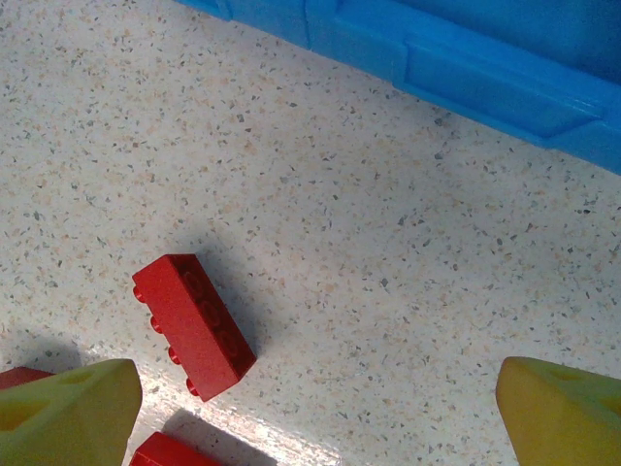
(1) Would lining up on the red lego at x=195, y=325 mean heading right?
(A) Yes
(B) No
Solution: (B) No
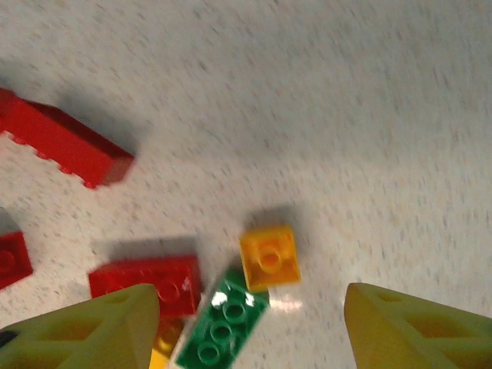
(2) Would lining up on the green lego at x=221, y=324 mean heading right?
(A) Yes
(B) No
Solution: (B) No
